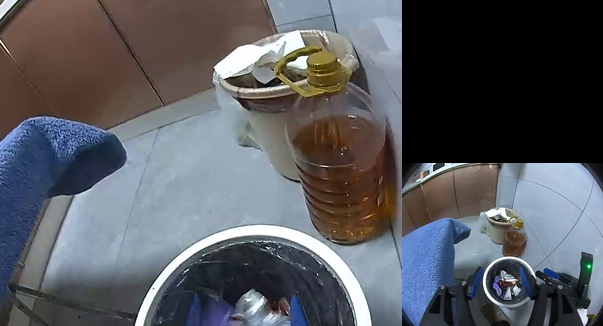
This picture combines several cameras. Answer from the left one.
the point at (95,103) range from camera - 107.7cm
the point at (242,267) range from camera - 33.1cm
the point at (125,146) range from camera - 118.7cm
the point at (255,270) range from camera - 33.0cm
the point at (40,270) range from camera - 88.2cm
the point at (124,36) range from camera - 88.1cm
